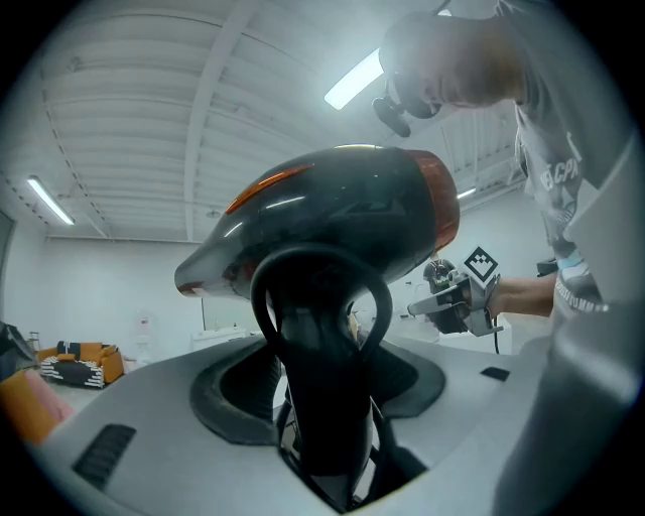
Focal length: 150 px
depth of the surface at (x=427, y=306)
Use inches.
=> 10.3
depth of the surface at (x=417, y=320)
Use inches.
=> 137.8
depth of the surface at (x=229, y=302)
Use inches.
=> 116.3
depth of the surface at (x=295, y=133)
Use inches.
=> 51.3
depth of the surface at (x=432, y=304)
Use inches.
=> 10.1
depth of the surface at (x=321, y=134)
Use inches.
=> 53.9
